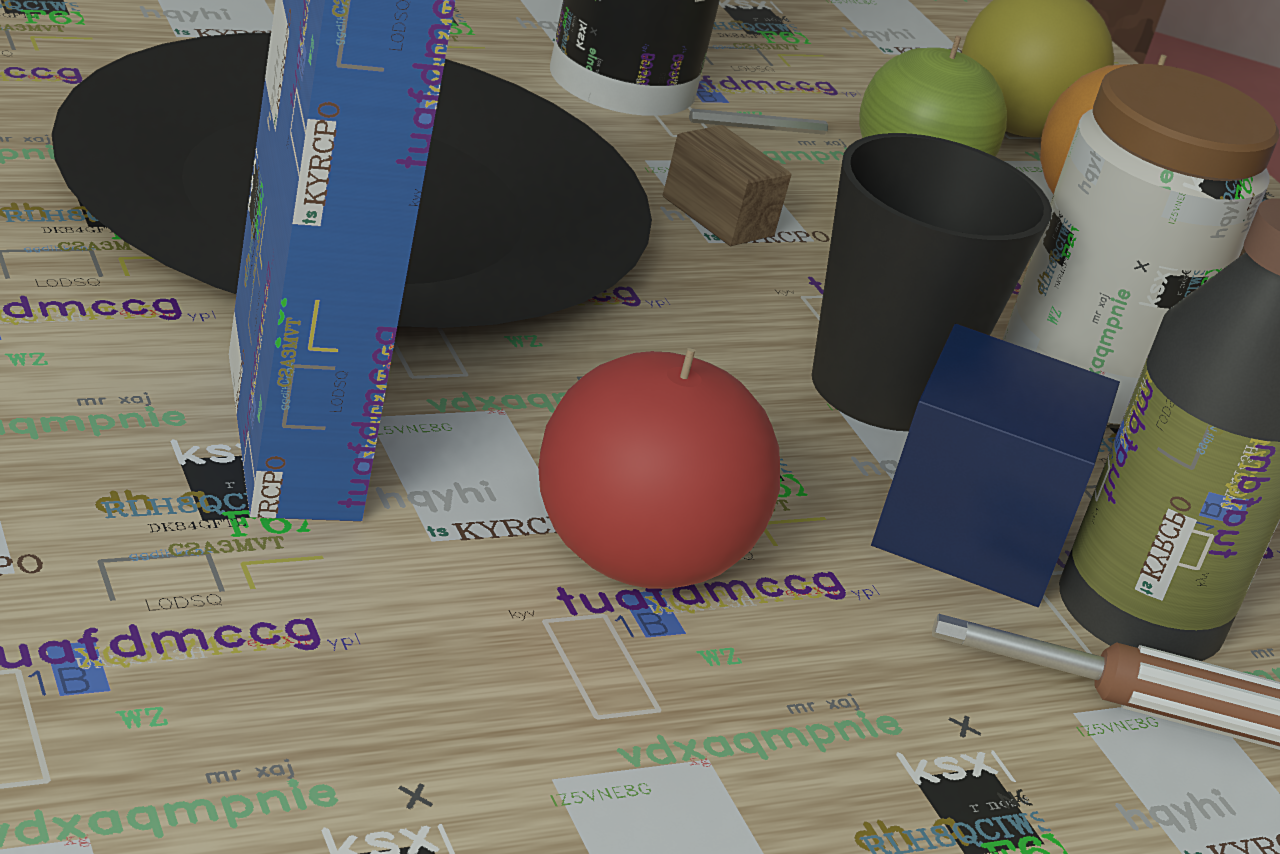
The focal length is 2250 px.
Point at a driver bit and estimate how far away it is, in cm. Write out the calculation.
Position in the image: (758, 121)
Edges: (689, 115), (827, 127)
Size in pixels = √((827 − 689)² + (127 − 115)²) = 139 px
True size ≈ 6.7 cm
Distance from the camera = focal length × true size ÷ size in pixels = 2250 × 6.7 ÷ 139 = 108.5 cm
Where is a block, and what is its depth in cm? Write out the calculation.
Position in the image: (995, 464)
Edges: (954, 575), (1036, 352)
Size in pixels = √((1036 − 954)² + (575 − 352)²) = 238 px
True size ≈ 8.4 cm
Distance from the camera = focal length × true size ÷ size in pixels = 2250 × 8.4 ÷ 238 = 79.4 cm
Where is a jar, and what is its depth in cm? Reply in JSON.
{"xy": [1141, 217], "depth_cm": 82.2}
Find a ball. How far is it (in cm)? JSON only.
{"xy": [1037, 53], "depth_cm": 104.4}
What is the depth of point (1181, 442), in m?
0.713
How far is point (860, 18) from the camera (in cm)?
117.6
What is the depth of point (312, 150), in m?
0.643
